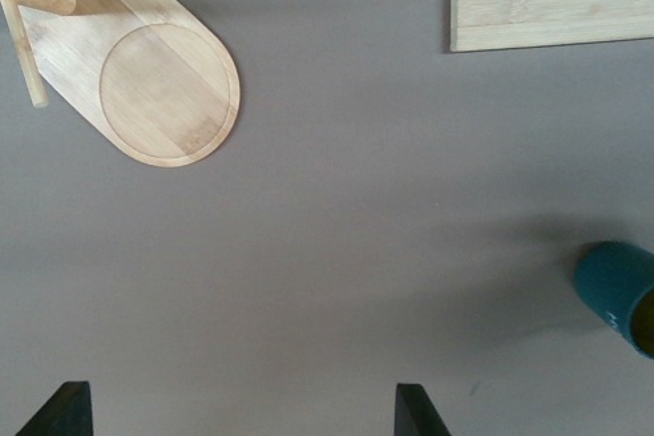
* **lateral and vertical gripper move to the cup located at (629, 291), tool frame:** Right 323 millimeters, then down 28 millimeters
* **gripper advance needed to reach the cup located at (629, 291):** 286 millimeters
